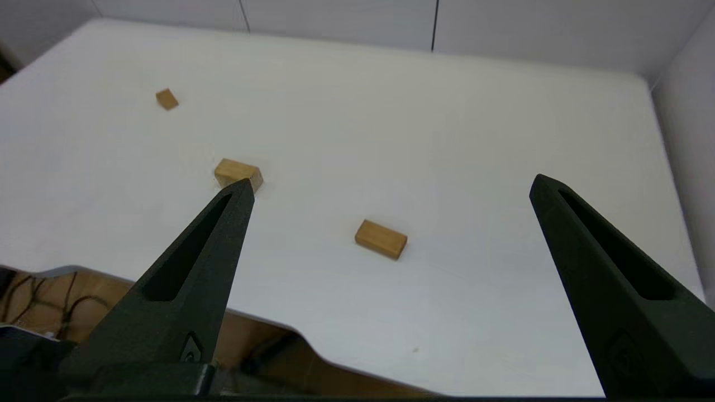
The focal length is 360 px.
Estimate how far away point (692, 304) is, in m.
0.075
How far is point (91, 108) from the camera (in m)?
0.644
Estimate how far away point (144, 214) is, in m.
0.496
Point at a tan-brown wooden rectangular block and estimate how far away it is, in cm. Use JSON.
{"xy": [376, 238], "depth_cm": 42.7}
